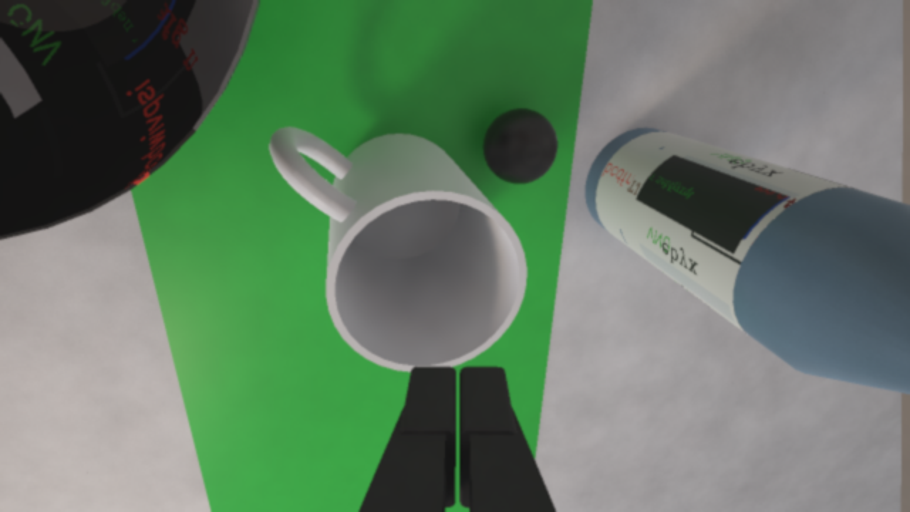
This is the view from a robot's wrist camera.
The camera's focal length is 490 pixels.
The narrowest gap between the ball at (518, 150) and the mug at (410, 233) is 1.4 centimetres.
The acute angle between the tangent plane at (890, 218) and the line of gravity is 26°.
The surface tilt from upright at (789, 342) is 26°.
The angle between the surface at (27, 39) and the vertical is 47°.
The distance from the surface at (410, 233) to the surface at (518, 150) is 8.2 centimetres.
